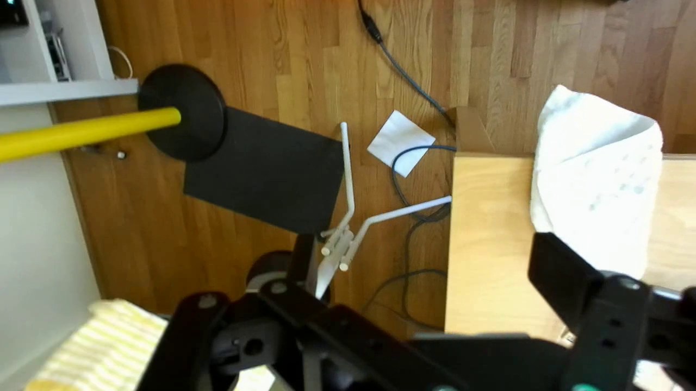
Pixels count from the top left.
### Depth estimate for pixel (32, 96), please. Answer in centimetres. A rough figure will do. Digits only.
116

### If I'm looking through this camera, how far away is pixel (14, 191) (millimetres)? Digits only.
1495

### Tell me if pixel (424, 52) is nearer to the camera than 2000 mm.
yes

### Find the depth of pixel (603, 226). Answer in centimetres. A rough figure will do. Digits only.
51

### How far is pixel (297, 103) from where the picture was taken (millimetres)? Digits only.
1384

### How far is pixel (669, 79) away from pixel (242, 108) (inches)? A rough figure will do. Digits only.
52

